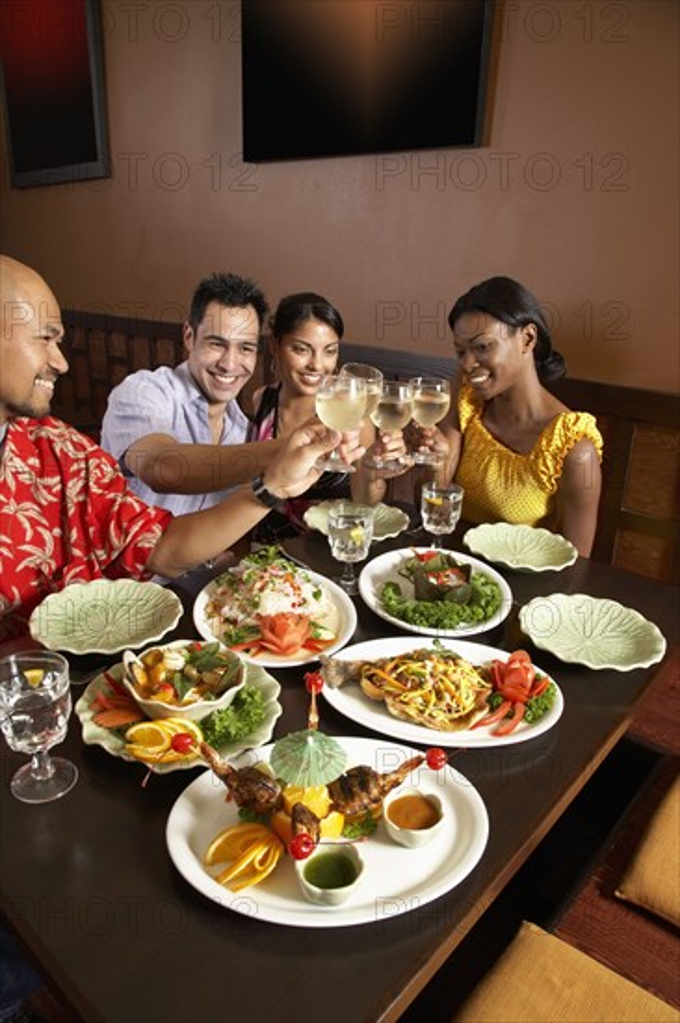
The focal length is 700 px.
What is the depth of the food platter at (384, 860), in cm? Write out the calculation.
Edges: (181, 874), (482, 797)
True span ≈ 36.5 cm
Apparent span = √((482 − 181)² + (874 − 797)²) = 311 px
Distance from the camera = focal length × true span ÷ apparent span = 700 × 36.5 ÷ 311 = 82.2 cm
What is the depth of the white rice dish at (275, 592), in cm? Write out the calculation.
Edges: (206, 602), (328, 602)
True span ≈ 23.2 cm
Apparent span = 328 − 206 = 122 px
Distance from the camera = focal length × true span ÷ apparent span = 700 × 23.2 ÷ 122 = 133.1 cm
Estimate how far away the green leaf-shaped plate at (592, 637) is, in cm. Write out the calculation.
Edges: (519, 613), (666, 650)
True span ≈ 29.5 cm
Apparent span = √((666 − 519)² + (650 − 613)²) = 152 px
Distance from the camera = focal length × true span ÷ apparent span = 700 × 29.5 ÷ 152 = 135.9 cm
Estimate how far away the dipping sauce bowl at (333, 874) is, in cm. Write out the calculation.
Edges: (294, 869), (363, 869)
True span ≈ 7.8 cm
Apparent span = 363 − 294 = 69 px
Distance from the camera = focal length × true span ÷ apparent span = 700 × 7.8 ÷ 69 = 79.1 cm
